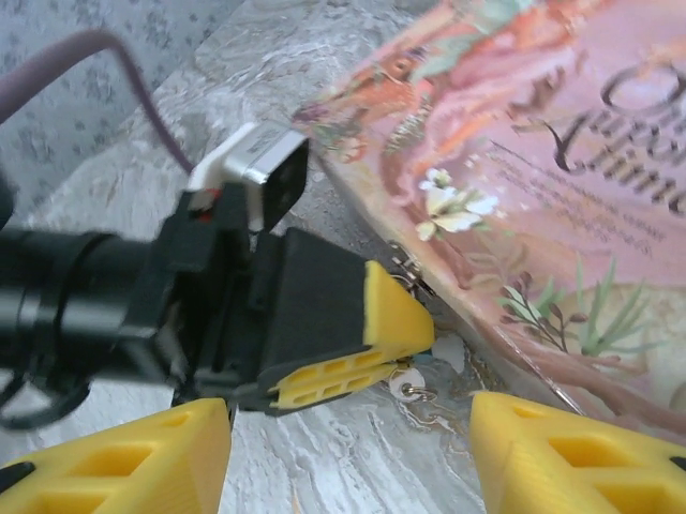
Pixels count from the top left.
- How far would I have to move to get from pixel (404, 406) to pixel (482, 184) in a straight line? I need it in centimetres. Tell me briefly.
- The distance of pixel (404, 406) from pixel (482, 184) is about 12.1 cm.
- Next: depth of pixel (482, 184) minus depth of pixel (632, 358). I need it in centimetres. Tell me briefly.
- Pixel (482, 184) sits deeper in the scene than pixel (632, 358), by 5.1 cm.
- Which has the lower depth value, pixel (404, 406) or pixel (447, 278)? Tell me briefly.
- Looking at pixel (404, 406) and pixel (447, 278), what sits nearer the lens is pixel (447, 278).
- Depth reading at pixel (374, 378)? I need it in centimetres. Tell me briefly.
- Seen from the camera, pixel (374, 378) lies at a depth of 17.6 cm.
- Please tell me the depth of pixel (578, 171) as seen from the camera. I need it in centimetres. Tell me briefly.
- The depth of pixel (578, 171) is 15.4 cm.
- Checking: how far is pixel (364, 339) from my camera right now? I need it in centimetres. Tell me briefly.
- Looking through the camera, pixel (364, 339) is about 14.0 cm away.
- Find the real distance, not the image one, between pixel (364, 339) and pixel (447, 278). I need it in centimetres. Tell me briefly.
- In the real scene, pixel (364, 339) and pixel (447, 278) are separated by 3.9 cm, point to point.
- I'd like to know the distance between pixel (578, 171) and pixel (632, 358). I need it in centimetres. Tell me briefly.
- A string stretched from pixel (578, 171) to pixel (632, 358) would measure 7.1 cm.
